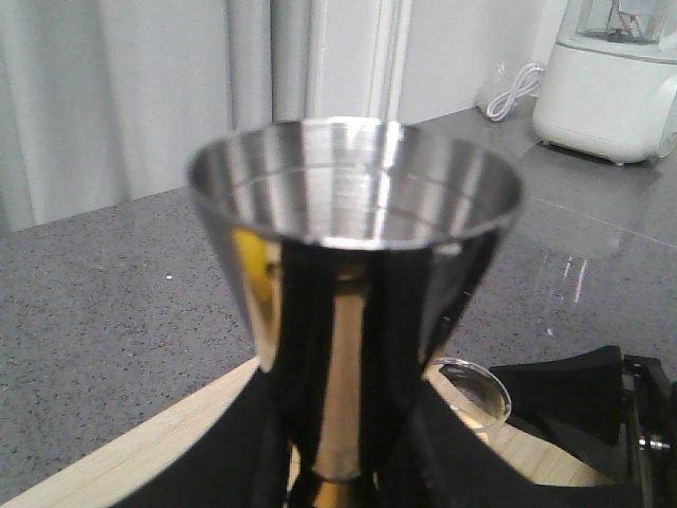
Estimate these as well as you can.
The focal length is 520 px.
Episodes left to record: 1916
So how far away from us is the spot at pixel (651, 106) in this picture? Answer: I'd say 75.1 cm.
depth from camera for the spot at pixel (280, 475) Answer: I'd estimate 6.8 cm.
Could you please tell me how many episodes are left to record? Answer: There are 1916 episodes left to record.
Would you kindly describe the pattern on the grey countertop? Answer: The countertop has a fine speckled pattern.
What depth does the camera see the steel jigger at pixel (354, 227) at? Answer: Around 11.7 cm.
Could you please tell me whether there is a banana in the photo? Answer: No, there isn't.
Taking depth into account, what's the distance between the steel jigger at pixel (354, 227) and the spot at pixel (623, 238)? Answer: 58.6 cm or so.
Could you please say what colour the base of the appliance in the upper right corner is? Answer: The base of the appliance is white.
